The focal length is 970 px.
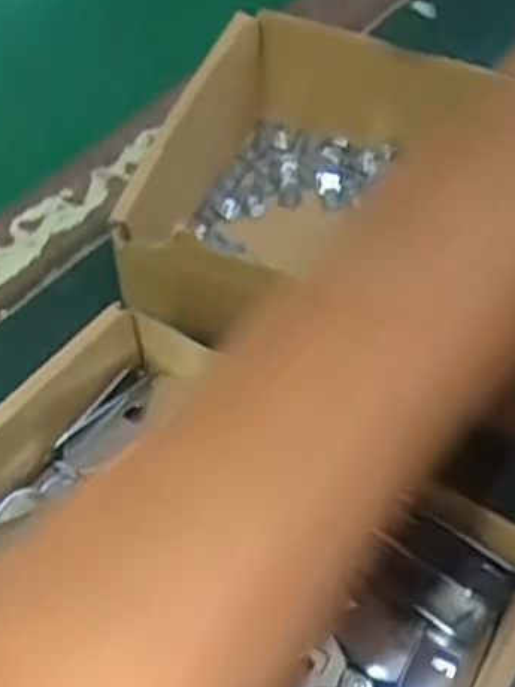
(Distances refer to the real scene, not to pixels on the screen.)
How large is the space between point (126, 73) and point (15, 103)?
11.4cm

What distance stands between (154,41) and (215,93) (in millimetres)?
614

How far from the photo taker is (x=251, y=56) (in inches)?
16.96

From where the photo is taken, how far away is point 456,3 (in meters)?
0.522

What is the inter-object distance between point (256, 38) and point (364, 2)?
0.129 meters

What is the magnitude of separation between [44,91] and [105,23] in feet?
0.320

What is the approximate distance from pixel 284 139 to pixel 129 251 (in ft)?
0.414

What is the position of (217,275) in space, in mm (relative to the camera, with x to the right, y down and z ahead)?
(-14, -23, 341)

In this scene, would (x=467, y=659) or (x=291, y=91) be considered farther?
(x=291, y=91)

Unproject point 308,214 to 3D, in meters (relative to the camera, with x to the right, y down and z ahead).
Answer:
(0.022, -0.054, 0.425)

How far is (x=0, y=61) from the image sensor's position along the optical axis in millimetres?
969

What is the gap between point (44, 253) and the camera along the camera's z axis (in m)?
0.407

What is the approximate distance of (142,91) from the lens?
1.040 metres

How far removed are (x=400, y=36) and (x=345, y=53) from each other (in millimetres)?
125

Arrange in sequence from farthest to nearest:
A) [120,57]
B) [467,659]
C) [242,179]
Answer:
[120,57], [242,179], [467,659]

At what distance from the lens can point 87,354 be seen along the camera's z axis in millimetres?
317

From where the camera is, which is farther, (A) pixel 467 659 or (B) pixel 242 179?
(B) pixel 242 179

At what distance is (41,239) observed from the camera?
41.1 centimetres

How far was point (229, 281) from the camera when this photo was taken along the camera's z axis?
1.125 ft

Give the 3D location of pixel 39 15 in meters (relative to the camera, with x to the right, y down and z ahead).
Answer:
(-0.202, -0.303, 0.949)

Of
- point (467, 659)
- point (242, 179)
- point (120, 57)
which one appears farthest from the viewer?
point (120, 57)

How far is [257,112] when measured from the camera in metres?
0.451
